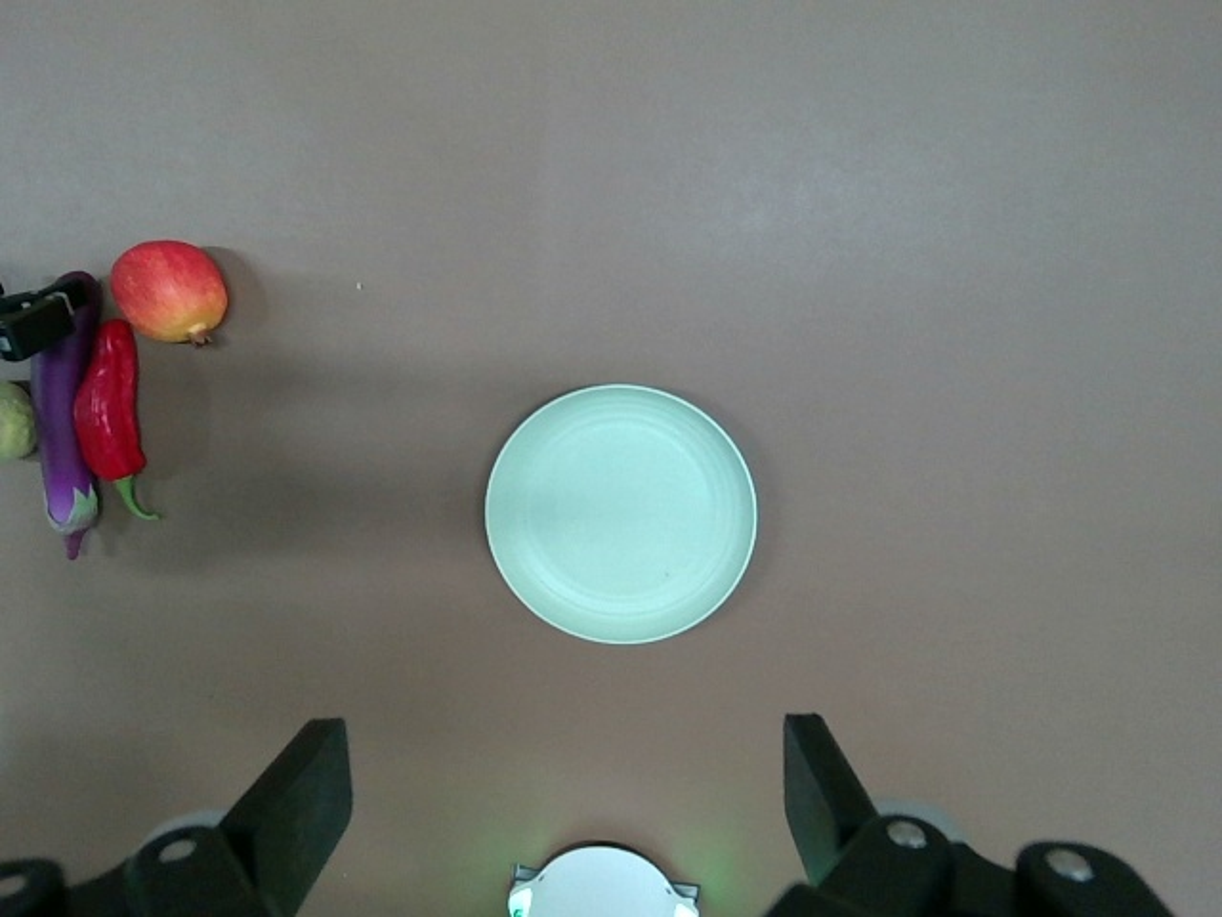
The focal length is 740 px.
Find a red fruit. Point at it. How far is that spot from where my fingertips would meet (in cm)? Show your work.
Where the fingertips would meet: at (566, 730), depth ≈ 16.4 cm
Red fruit: at (167, 285), depth ≈ 56.0 cm
Ahead = object depth - fingertip depth = 56.0 - 16.4 = 39.6 cm
Right of the fingertips ≈ -33.2 cm
Down from the fingertips ≈ -19.4 cm
Total distance = √(ahead² + right² + down²) = √(39.6² + (-33.2)² + (-19.4)²) = 55.2 cm
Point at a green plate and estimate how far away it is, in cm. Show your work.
Position in the image: (621, 495)
Edge pixels: (485, 513), (755, 513)
Span in pixels = 755 - 485 = 270 px
Physical span ≈ 22.4 cm
Depth = focal length × physical span / span in pixels = 740 × 22.4 / 270 = 61.4 cm
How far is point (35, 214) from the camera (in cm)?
60.9
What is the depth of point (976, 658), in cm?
64.4
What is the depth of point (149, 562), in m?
0.679
